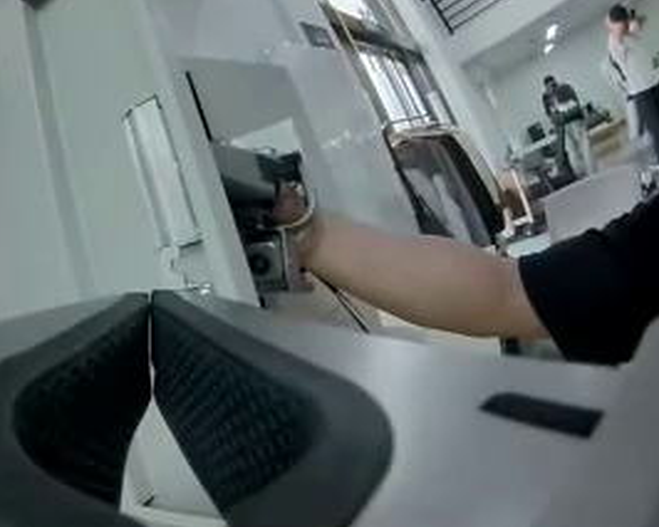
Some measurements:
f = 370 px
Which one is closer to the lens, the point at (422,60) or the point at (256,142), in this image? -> The point at (256,142)
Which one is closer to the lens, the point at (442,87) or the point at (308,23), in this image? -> The point at (308,23)
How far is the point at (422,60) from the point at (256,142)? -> 5.71 m
